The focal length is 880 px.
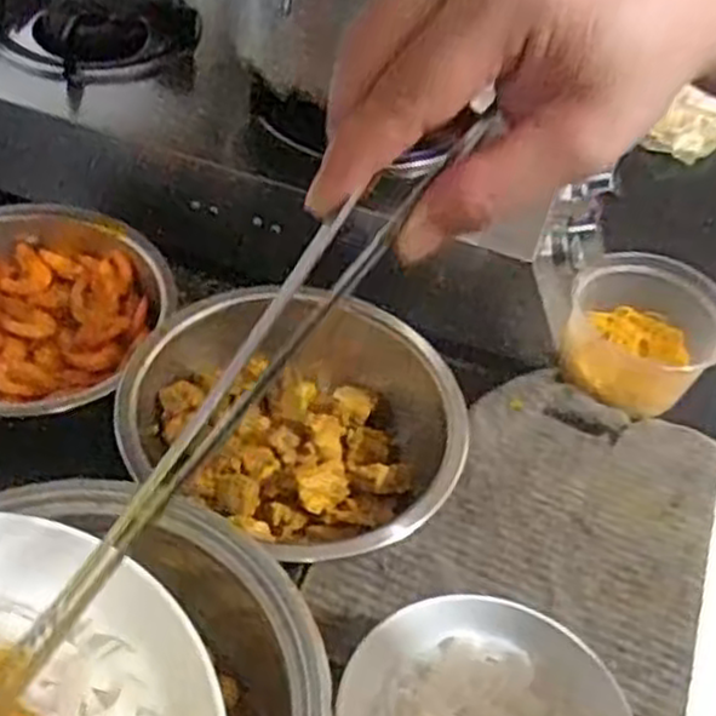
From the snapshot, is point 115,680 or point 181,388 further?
point 181,388

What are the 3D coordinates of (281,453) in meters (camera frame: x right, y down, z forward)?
(-0.058, 0.074, 0.663)

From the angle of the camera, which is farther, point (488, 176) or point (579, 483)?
point (579, 483)

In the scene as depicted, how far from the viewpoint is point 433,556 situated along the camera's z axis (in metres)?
0.65

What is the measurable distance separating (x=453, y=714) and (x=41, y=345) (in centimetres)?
42.2

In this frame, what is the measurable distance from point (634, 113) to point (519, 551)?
1.474ft

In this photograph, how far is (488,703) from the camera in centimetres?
53.7

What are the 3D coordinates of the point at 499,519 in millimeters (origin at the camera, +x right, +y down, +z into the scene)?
(107, 124, 674)

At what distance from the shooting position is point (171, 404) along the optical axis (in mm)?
647

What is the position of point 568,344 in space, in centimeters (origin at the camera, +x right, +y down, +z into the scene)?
(17.2, -0.8, 75.5)

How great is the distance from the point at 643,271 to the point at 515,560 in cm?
28.5

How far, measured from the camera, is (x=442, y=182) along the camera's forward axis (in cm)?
27.2

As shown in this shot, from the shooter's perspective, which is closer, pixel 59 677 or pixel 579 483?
pixel 59 677

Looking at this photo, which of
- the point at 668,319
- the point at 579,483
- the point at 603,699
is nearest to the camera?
the point at 603,699

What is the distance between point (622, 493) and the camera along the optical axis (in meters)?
0.71

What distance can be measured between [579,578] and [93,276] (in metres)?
0.45

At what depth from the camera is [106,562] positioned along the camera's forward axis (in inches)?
10.19

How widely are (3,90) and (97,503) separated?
42.9 cm

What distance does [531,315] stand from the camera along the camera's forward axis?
74.7cm

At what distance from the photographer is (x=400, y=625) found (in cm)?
54.3

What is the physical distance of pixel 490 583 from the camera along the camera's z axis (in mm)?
641

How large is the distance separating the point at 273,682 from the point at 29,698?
0.28 meters

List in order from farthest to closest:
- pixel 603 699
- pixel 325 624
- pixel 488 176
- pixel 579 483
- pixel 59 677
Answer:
pixel 579 483 → pixel 325 624 → pixel 603 699 → pixel 59 677 → pixel 488 176
